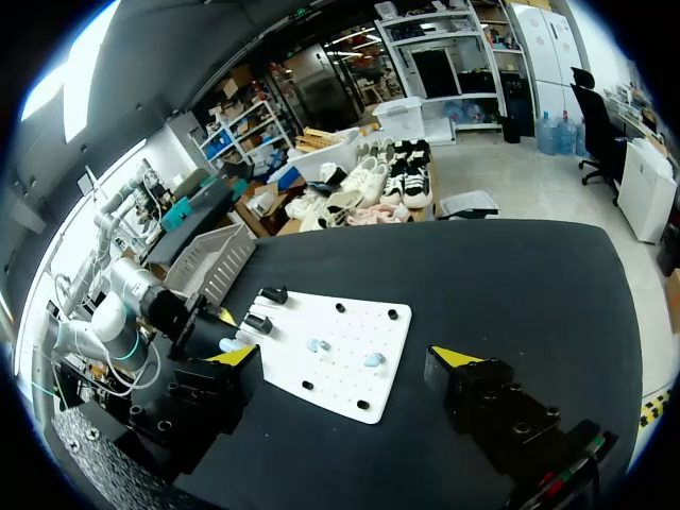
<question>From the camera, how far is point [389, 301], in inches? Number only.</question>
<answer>12.3</answer>
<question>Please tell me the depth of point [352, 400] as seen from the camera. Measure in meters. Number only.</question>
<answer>0.230</answer>
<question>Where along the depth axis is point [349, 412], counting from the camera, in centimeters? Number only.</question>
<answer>22.0</answer>
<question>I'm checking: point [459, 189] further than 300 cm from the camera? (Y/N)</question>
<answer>N.</answer>
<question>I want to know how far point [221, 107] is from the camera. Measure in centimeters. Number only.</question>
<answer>281.9</answer>
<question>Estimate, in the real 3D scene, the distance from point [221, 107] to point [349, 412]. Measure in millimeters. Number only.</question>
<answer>4567</answer>
